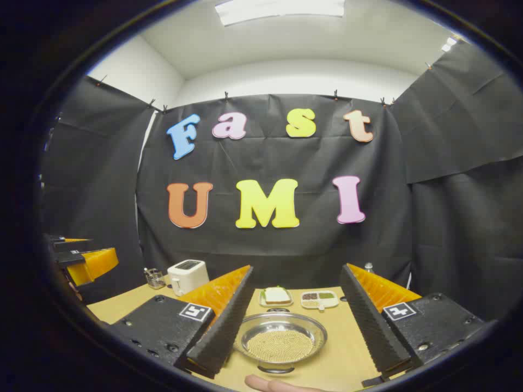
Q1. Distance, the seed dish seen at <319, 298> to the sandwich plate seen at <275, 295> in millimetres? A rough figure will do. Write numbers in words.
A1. One hundred ninety-two millimetres

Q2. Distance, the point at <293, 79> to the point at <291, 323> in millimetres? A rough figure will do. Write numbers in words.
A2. Two thousand one hundred ninety-one millimetres

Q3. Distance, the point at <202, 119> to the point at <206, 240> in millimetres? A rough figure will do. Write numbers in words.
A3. Nine hundred thirty-six millimetres

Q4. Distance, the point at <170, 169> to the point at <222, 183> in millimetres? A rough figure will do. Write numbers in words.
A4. Three hundred eighty-four millimetres

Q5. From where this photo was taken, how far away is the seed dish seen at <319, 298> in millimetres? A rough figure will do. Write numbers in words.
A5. Six hundred three millimetres

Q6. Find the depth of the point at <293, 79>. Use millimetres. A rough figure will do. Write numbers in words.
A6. One thousand four hundred seventy-eight millimetres

